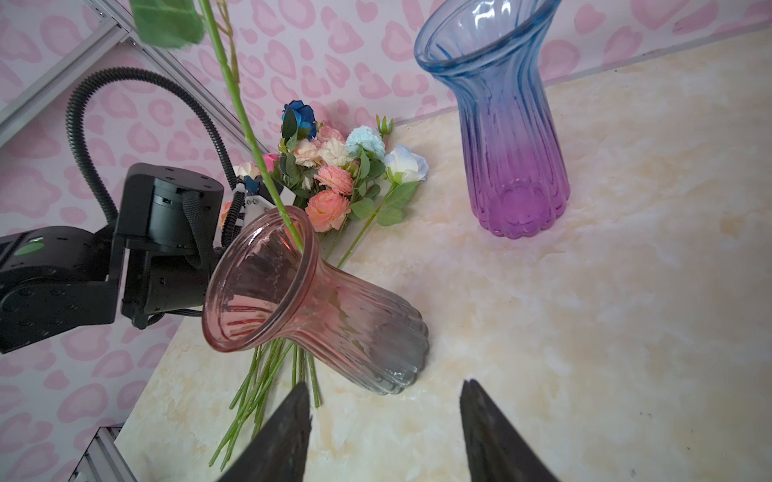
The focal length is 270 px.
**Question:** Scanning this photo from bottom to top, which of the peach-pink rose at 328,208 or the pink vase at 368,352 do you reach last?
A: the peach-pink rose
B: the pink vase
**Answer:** A: the peach-pink rose

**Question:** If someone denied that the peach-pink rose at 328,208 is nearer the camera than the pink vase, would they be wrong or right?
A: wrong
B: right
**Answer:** B: right

